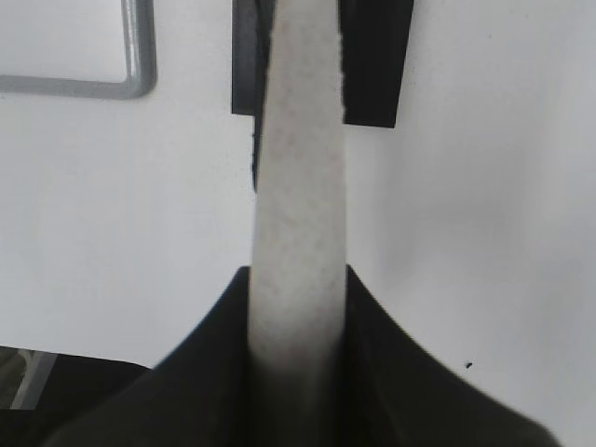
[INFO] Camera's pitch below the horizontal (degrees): 65
